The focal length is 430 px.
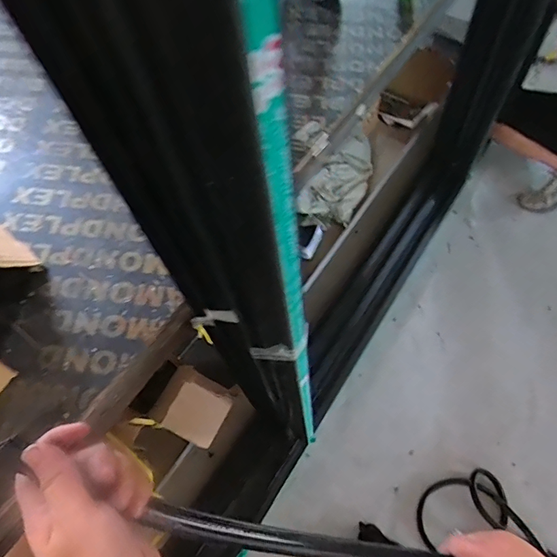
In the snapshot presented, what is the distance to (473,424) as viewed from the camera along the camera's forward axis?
4.423ft

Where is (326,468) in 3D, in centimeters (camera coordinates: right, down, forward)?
(14.4, 57.5, 131.1)

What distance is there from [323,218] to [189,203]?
1074 millimetres

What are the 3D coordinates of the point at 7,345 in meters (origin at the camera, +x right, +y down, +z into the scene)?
(-0.383, 0.095, 0.606)

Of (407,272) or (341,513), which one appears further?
(407,272)

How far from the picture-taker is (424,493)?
4.179 feet

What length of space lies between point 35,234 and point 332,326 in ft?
3.451

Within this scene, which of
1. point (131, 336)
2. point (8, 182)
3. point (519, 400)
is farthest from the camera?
point (519, 400)

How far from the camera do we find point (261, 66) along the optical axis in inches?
7.90

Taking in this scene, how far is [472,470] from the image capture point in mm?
1291

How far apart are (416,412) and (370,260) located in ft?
1.875

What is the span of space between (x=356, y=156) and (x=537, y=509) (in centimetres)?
121.5

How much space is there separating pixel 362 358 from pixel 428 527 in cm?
51.5

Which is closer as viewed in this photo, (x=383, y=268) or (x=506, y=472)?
(x=506, y=472)

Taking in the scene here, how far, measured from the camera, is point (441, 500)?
1259 millimetres

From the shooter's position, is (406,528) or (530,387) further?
(530,387)

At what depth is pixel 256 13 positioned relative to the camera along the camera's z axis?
0.178 m

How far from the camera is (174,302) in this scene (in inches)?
25.35

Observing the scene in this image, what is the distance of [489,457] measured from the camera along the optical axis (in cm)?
130.5

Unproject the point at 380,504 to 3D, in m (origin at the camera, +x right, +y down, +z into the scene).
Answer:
(0.296, 0.657, 1.261)

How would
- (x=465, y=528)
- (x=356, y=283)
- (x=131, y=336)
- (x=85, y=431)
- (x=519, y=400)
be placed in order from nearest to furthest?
(x=85, y=431)
(x=131, y=336)
(x=465, y=528)
(x=519, y=400)
(x=356, y=283)

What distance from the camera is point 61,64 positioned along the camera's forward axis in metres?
0.286

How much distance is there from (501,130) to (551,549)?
129.5 cm
